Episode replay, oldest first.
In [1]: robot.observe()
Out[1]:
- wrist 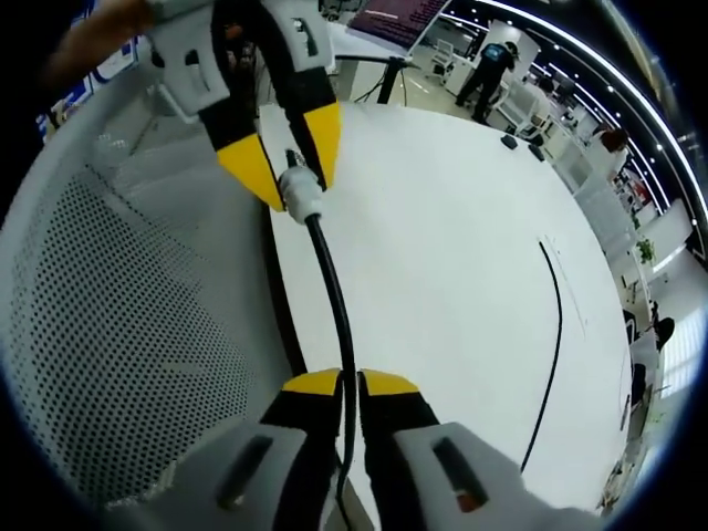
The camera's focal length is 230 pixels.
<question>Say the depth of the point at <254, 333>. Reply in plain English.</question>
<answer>Approximately 8.4 inches.</answer>
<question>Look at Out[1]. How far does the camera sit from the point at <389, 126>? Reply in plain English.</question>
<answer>The camera is 16.9 inches from the point at <389, 126>.</answer>
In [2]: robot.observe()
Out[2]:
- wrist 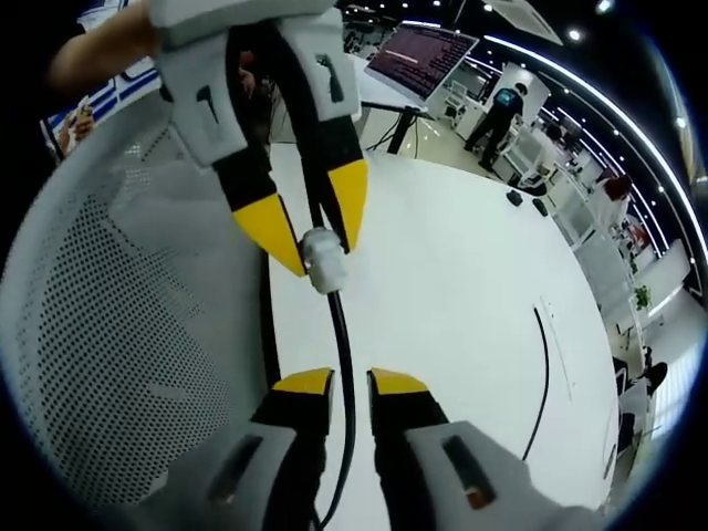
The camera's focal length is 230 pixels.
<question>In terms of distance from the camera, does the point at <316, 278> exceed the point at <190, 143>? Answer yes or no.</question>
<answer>Yes</answer>
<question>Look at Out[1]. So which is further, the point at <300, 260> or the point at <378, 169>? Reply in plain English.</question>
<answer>That would be the point at <378, 169>.</answer>
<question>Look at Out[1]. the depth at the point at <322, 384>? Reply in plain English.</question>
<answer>I'd say 3.4 inches.</answer>
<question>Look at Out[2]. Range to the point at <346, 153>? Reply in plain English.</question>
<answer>Close to 3.7 inches.</answer>
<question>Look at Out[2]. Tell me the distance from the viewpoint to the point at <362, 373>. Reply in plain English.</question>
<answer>The point at <362, 373> sits about 9.6 inches away.</answer>
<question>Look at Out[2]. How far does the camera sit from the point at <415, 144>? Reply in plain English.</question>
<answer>Approximately 96.1 inches.</answer>
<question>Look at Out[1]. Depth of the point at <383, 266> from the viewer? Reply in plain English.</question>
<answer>Estimated at 10.8 inches.</answer>
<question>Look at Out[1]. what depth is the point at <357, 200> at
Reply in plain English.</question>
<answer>That's 12.2 inches.</answer>
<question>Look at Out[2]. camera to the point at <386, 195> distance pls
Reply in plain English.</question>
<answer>Maybe 17.0 inches.</answer>
